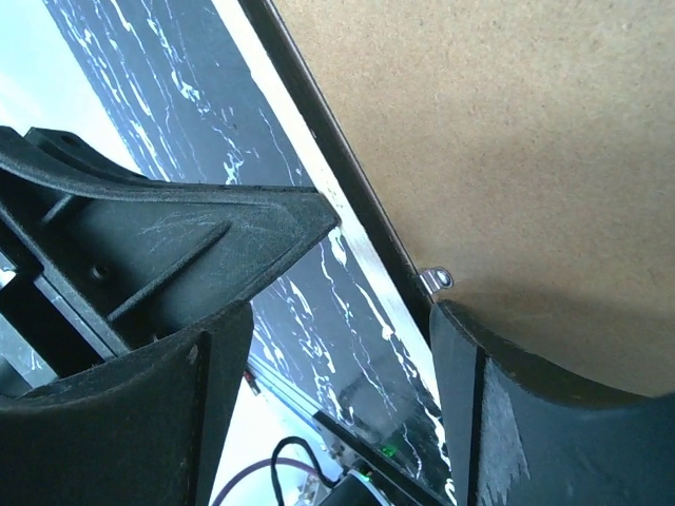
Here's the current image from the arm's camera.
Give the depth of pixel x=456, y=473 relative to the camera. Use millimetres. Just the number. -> 112
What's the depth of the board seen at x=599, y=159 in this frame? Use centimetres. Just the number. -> 9.3
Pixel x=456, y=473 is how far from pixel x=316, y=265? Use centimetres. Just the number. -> 14.6
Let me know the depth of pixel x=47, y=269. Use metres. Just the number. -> 0.145
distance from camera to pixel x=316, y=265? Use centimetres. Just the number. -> 24.3
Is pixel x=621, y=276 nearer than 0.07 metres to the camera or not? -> no
